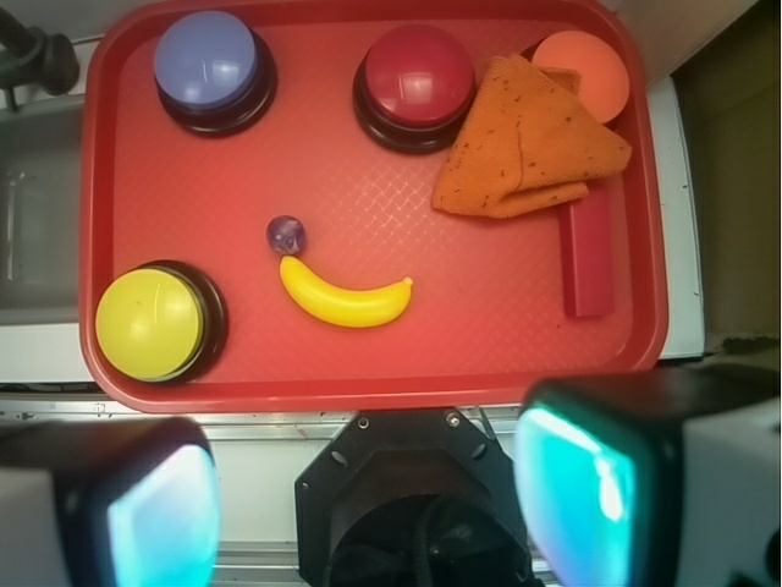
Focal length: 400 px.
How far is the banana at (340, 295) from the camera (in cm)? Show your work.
True size ≈ 8.0 cm
Opposite edges: (283, 285), (406, 307)
Apparent size = sqrt((406 - 283)^2 + (307 - 285)^2) = 125 px
Distance from the camera = focal length * true size / apparent size = 400 * 8.0 / 125 = 25.6 cm
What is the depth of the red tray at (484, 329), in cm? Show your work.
True size ≈ 40.1 cm
Opposite edges: (82, 206), (659, 206)
Apparent size = 659 - 82 = 577 px
Distance from the camera = focal length * true size / apparent size = 400 * 40.1 / 577 = 27.8 cm
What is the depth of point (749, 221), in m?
0.251
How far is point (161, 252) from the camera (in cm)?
27.8
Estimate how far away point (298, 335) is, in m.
0.276
